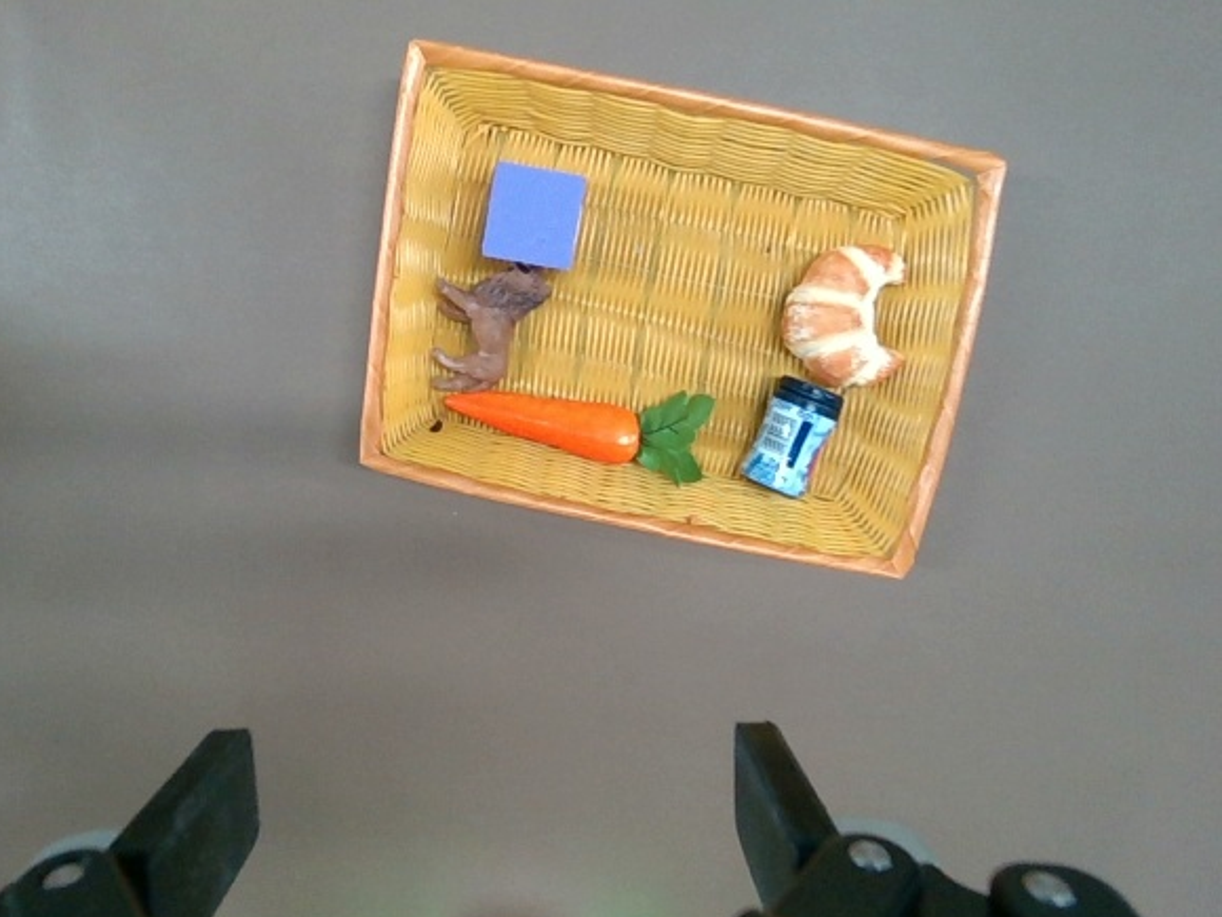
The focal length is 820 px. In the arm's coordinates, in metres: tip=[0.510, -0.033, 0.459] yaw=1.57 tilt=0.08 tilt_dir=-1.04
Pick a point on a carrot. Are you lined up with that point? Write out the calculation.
Carrot: pixel (597, 431)
Spot straight below the gripper: (572, 429)
Gap right in the picture ≈ 0.017 m
Gap up in the picture ≈ -0.001 m
Picture right, in the arm's axes = (cos(yaw), sin(yaw)) = (cos(1.57), sin(1.57)) = (0.001, 1.000)
Picture up, in the arm's axes = (-sin(yaw), cos(yaw)) = (-1.000, 0.001)
Move = gap right × picture right + gap up × picture up = 0.017 × (0.001, 1.000) + (-0.001) × (-1.000, 0.001) = (0.001, 0.017) m
New position = tip + move = (0.510, -0.033) + (0.001, 0.017) = (0.511, -0.016) m
Distance to move = √(0.001² + 0.017²) = 0.017 m
Lined up (within 0.02 m)? 0.017 < 0.02, so yes
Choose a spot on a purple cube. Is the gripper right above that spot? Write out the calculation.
Purple cube: pixel (536, 205)
Spot straight below the gripper: (572, 429)
Gap right in the picture ≈ -0.020 m
Gap up in the picture ≈ 0.152 m
Picture right, in the arm's axes = (cos(yaw), sin(yaw)) = (cos(1.57), sin(1.57)) = (0.001, 1.000)
Picture up, in the arm's axes = (-sin(yaw), cos(yaw)) = (-1.000, 0.001)
Move = gap right × picture right + gap up × picture up = -0.020 × (0.001, 1.000) + 0.152 × (-1.000, 0.001) = (-0.152, -0.020) m
New position = tip + move = (0.510, -0.033) + (-0.152, -0.020) = (0.358, -0.053) m
Distance to move = √((-0.152)² + (-0.020)²) = 0.153 m
Lined up (within 0.02 m)? 0.153 ≥ 0.02, so no
